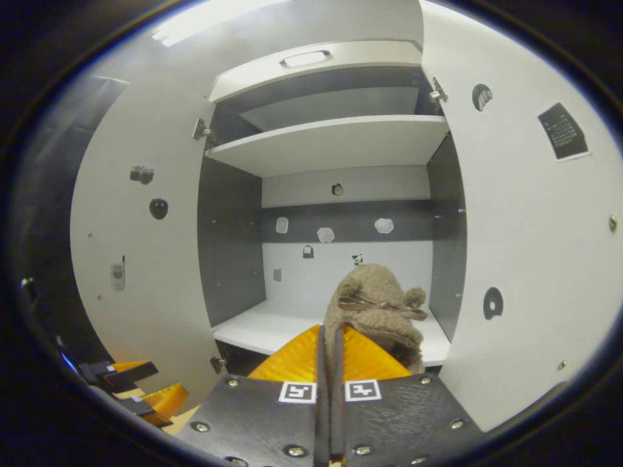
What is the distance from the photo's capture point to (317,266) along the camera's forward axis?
598 millimetres

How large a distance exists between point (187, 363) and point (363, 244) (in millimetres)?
540

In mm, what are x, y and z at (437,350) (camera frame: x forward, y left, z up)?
(271, -226, -243)

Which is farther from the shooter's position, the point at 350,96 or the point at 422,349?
the point at 350,96

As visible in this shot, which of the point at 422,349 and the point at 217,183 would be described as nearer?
the point at 422,349

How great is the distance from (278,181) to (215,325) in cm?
49.8

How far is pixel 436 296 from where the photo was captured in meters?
0.419

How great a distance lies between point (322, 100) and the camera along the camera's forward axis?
0.429 m

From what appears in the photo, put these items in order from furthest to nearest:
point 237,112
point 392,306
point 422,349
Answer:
point 237,112 > point 422,349 > point 392,306

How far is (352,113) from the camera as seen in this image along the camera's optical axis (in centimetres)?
48.9

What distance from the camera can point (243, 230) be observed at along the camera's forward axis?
21.71 inches

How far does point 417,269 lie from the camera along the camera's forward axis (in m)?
0.498

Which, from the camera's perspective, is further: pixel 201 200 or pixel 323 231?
pixel 323 231

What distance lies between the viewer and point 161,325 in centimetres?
25.7

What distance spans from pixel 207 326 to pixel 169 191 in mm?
317

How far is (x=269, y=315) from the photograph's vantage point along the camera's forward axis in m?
0.513

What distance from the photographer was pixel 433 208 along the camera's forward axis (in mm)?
463

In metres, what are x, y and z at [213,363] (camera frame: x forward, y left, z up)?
(0.345, 0.231, -0.328)

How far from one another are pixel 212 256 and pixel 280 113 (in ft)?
1.497

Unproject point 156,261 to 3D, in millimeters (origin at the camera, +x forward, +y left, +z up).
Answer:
(276, 263, -49)

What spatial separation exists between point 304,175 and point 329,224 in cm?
18.7

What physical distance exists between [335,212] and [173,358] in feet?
1.846

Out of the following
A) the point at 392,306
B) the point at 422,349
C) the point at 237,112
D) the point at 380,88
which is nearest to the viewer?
the point at 392,306
